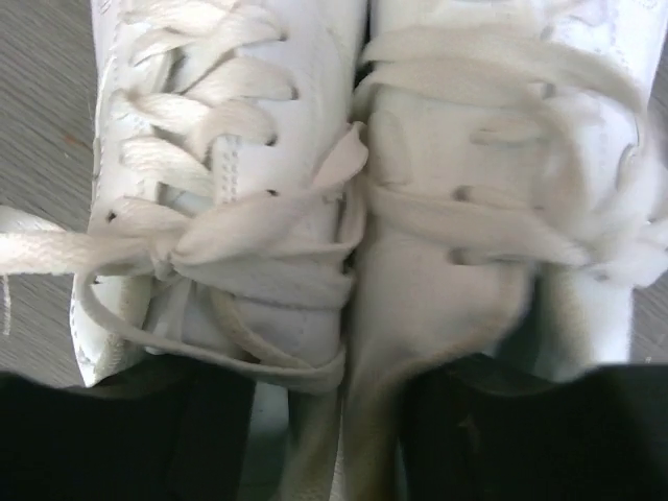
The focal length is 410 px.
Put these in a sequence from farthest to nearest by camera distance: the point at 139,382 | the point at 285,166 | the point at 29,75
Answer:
the point at 29,75 > the point at 285,166 > the point at 139,382

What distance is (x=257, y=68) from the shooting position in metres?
0.095

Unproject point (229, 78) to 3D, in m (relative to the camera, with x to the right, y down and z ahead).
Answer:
(-0.023, -0.041, 0.095)

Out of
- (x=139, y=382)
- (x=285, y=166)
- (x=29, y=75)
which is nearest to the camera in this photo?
(x=139, y=382)

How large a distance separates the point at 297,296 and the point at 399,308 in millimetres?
23

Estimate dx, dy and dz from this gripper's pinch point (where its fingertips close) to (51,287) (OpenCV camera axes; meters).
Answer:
(-0.129, -0.003, 0.043)

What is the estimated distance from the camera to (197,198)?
94 millimetres

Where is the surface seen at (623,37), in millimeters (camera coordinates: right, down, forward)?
(74, -55, 102)

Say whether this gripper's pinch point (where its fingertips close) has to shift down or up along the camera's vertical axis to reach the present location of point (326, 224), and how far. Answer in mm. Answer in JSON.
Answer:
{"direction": "up", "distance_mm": 25}

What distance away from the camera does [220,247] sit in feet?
0.277

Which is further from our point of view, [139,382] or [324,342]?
[324,342]

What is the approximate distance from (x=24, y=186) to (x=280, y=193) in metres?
0.156

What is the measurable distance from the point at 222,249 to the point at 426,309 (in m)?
0.045

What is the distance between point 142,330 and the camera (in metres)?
0.090

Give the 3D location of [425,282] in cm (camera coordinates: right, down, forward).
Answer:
(2.1, 0.6, 9.1)

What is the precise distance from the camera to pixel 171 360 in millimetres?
86

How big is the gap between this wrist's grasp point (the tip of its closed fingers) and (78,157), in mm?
128

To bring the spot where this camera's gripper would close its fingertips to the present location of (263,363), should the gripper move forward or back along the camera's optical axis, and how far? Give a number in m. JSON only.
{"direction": "back", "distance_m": 0.057}

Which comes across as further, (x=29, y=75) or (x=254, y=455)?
(x=29, y=75)

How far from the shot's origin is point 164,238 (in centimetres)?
8.7

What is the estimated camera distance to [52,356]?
20.0cm

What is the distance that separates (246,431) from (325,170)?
6.2cm

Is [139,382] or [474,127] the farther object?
[474,127]

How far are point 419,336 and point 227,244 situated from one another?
0.046m

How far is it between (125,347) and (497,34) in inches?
4.35

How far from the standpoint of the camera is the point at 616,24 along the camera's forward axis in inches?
3.99

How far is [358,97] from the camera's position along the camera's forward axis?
11.1 centimetres
